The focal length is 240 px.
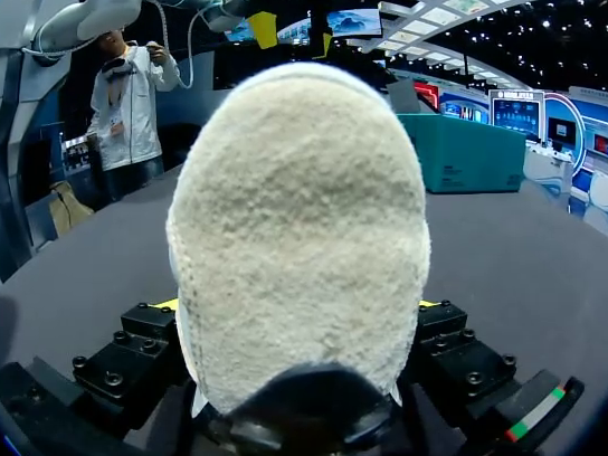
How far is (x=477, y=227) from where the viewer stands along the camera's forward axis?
249 millimetres

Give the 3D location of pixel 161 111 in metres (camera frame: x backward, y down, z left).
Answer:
(-2.091, -1.297, 1.615)

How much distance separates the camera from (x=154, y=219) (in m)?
0.29

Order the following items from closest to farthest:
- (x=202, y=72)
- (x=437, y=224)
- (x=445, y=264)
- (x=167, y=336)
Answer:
(x=167, y=336), (x=445, y=264), (x=437, y=224), (x=202, y=72)

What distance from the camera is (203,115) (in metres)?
2.18

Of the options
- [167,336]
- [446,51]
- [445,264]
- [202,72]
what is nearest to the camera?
[167,336]

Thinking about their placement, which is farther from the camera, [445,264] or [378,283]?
[445,264]

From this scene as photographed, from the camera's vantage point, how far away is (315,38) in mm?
228

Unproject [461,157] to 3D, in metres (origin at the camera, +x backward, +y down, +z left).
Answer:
(-0.347, -0.121, -0.286)

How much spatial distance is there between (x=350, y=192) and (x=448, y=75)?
7.13 m

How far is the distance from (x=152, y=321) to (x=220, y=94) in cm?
265.8

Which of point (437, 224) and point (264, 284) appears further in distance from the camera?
point (437, 224)

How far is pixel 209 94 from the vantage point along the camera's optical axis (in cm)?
211.8

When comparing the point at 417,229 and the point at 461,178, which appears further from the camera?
the point at 461,178

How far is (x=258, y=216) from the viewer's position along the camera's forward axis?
4.5 cm

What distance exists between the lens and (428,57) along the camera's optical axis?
434.0 centimetres

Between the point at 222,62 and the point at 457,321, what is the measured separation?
2.93 meters

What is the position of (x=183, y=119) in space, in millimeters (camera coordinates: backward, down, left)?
(-2161, -1177, 1318)

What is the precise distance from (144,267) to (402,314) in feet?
0.72

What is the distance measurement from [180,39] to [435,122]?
3.33 meters

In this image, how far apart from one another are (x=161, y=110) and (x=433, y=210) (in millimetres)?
2843

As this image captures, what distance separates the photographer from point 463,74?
4.43 meters

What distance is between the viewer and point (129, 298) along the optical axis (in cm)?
14.4
